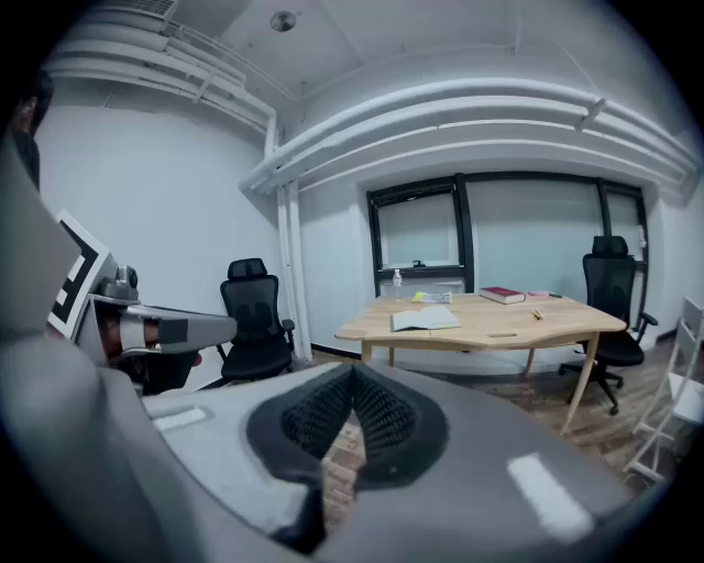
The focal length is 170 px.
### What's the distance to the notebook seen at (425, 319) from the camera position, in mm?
About 729 mm.

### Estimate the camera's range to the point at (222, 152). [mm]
1219 mm from the camera.

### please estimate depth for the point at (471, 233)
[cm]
The depth is 128.4 cm.

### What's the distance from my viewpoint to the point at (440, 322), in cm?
Roughly 66.6 cm.

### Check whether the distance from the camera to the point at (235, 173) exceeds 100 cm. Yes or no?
Yes

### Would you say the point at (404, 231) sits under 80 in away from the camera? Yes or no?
Yes

